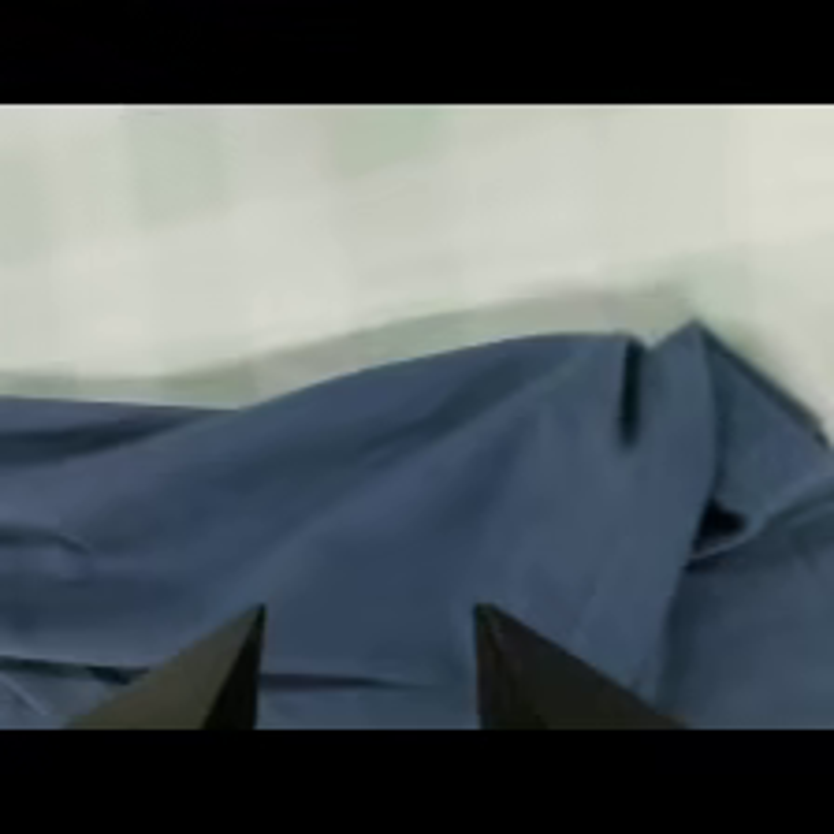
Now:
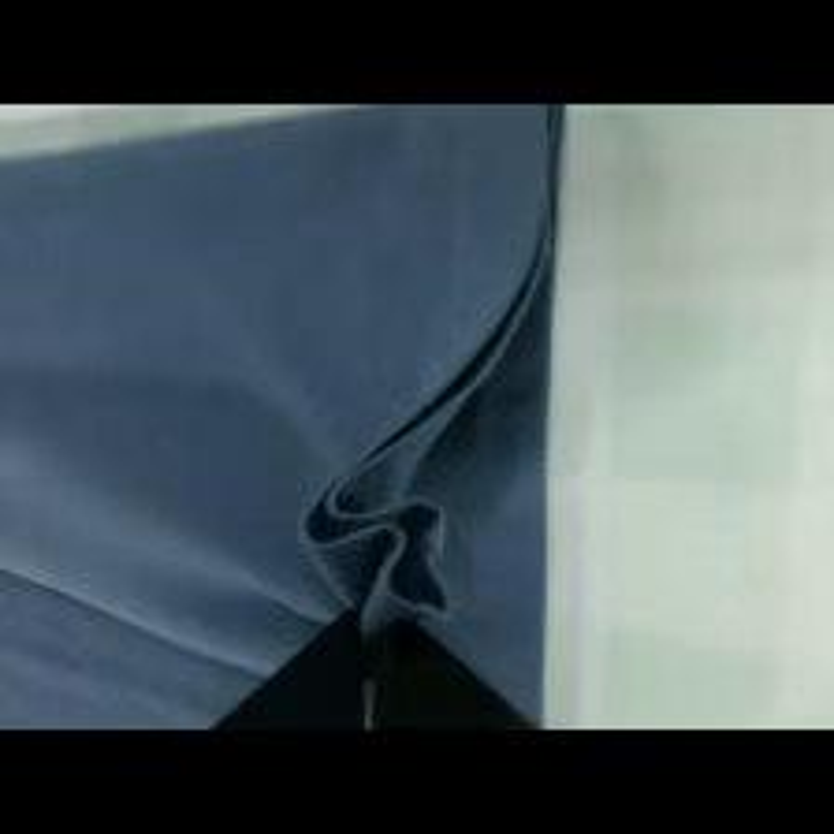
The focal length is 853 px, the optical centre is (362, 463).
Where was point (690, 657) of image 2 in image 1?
out of view
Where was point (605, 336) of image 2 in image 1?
out of view
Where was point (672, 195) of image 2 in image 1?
out of view
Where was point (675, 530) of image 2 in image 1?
out of view
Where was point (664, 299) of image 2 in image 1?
out of view
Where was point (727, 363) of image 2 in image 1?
out of view
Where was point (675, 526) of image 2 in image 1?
out of view
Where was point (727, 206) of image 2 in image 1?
out of view
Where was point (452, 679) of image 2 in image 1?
on the gripper
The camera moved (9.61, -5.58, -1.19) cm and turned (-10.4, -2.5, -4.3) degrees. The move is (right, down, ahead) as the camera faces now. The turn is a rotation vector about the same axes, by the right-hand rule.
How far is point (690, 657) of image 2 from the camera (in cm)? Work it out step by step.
Match in image 1: out of view, so can't triangulate
Depth ≈ 22.8 cm
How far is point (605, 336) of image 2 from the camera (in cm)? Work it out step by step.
Match in image 1: out of view, so can't triangulate
Depth ≈ 21.4 cm
